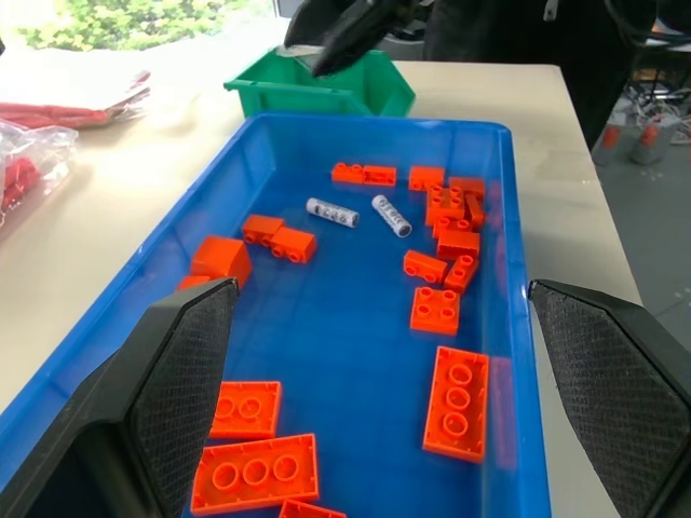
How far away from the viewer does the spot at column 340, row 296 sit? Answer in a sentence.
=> The distance between the lens and the spot at column 340, row 296 is 28.9 cm.
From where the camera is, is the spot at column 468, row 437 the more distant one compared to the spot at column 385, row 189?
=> no
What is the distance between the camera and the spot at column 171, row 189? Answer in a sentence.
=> The camera's distance to the spot at column 171, row 189 comes out to 40.4 cm.
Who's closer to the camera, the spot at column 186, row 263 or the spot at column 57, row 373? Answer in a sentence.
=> Comparing the spot at column 186, row 263 and the spot at column 57, row 373, the smaller distance from the camera belongs to the spot at column 57, row 373.
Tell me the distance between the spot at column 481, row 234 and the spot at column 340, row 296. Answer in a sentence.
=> Taking depth into account, the spot at column 481, row 234 and the spot at column 340, row 296 are 11.9 cm apart.
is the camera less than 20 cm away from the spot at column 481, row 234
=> no
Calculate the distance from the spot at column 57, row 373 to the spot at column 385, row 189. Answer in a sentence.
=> The vector from the spot at column 57, row 373 to the spot at column 385, row 189 has a length of 27.3 cm.
